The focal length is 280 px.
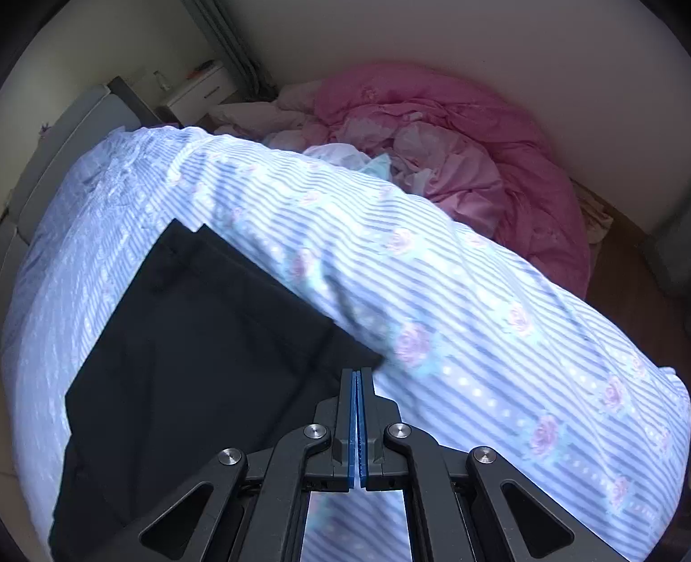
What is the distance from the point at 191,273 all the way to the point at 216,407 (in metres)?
0.105

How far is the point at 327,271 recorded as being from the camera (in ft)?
0.541

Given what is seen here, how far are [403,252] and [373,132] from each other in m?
0.674

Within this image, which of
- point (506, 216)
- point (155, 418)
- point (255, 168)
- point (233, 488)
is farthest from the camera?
point (506, 216)

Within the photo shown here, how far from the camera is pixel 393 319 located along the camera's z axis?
5.46 inches

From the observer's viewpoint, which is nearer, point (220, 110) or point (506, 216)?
point (506, 216)

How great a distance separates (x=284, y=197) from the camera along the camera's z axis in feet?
0.694

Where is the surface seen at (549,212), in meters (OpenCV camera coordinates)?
(0.500, -0.179, 0.529)

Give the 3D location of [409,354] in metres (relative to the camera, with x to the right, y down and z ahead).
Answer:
(0.031, 0.036, 0.128)

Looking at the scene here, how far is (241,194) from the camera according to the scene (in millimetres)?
221

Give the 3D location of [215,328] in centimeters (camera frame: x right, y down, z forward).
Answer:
(-8.4, 3.0, 16.2)

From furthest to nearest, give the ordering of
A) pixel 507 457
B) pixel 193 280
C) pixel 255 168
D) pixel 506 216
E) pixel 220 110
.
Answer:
pixel 220 110
pixel 506 216
pixel 255 168
pixel 193 280
pixel 507 457

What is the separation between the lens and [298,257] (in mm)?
175

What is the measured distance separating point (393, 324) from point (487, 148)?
721 millimetres

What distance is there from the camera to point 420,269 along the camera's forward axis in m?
0.150

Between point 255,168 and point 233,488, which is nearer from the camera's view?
point 233,488

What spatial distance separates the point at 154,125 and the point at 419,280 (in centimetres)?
161.0

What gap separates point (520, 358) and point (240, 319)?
0.162 m

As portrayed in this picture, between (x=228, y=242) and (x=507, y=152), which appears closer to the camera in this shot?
(x=228, y=242)

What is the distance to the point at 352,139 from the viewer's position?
2.410 feet

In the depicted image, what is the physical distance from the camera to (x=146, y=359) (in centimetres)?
15.8

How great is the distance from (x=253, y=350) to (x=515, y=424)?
146 millimetres

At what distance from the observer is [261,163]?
0.817 ft
